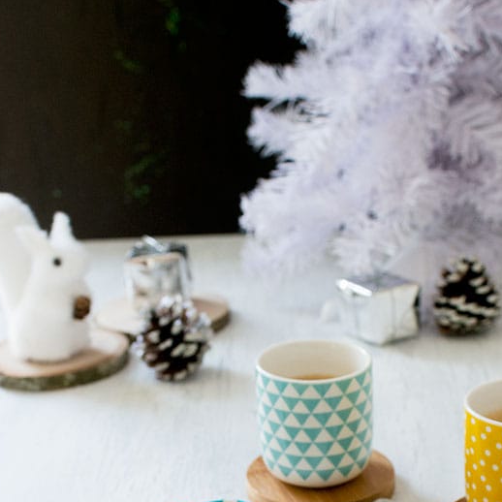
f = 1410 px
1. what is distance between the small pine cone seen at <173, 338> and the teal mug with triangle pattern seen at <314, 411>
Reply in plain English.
Best guess: 26.0 cm.
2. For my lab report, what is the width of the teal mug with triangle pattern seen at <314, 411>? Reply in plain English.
I'd put it at 6.7 cm.
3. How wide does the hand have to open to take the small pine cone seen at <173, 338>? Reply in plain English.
Around 5.2 cm, I'd say.
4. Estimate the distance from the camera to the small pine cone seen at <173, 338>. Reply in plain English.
About 105.9 cm from the camera.
